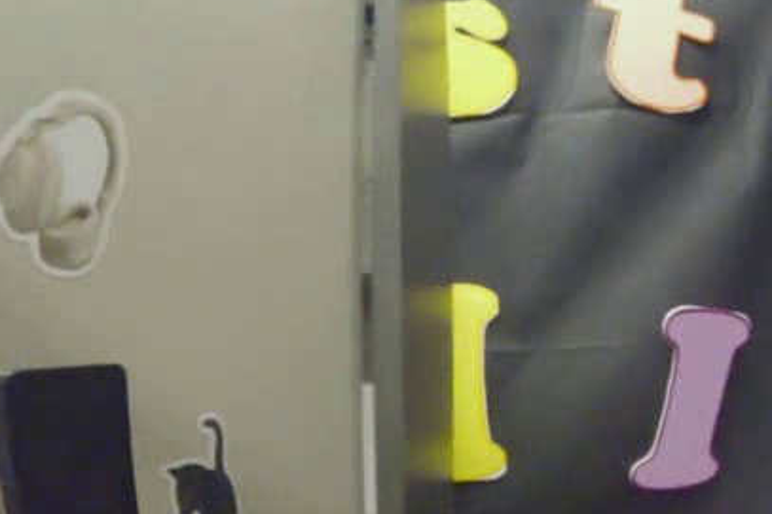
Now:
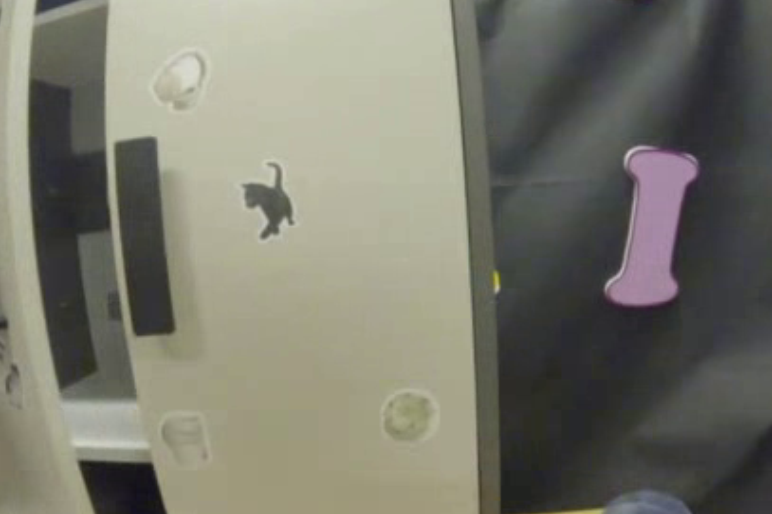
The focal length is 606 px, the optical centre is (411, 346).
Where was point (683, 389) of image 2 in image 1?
out of view
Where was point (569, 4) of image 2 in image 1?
[608, 127]
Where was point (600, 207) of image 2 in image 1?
[633, 377]
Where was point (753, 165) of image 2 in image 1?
out of view
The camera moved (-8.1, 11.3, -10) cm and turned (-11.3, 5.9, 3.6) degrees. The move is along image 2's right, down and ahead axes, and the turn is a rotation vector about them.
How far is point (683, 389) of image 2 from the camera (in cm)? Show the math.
Same point in image 1: out of view, so can't triangulate
Estimated depth ≈ 92.5 cm
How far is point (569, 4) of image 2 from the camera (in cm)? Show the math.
Same point in image 1: (608, 127)
Lens distortion: too large to triangulate
Estimated depth ≈ 78.1 cm
